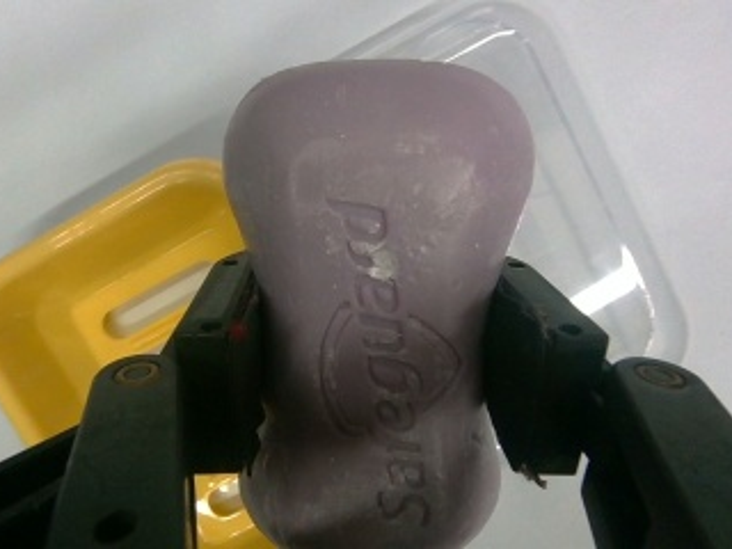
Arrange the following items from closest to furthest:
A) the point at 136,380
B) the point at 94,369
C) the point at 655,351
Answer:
the point at 136,380 < the point at 94,369 < the point at 655,351

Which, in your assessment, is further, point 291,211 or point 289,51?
point 289,51

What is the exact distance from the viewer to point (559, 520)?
18.7 cm

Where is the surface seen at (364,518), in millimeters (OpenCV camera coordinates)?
(0, 36, 74)

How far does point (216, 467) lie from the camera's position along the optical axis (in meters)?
0.072

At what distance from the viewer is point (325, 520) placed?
7.5 centimetres

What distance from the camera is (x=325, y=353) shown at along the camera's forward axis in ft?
0.233

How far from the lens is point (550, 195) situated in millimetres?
170

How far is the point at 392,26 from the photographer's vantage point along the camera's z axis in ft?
0.521

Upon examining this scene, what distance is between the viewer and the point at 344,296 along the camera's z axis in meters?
0.069

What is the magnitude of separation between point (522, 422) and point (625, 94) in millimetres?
136

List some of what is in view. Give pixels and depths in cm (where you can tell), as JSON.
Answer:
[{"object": "yellow plastic soap dish", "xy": [83, 303], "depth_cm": 15.1}, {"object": "clear plastic lid", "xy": [593, 245]}]

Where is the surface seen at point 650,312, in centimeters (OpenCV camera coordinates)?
(9.7, 1.3, 17.8)

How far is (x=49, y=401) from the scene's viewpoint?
0.447 ft

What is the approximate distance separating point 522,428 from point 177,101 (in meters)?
0.141

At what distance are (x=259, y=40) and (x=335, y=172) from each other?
0.371ft

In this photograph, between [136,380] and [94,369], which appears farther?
[94,369]

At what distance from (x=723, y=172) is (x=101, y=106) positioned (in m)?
0.206
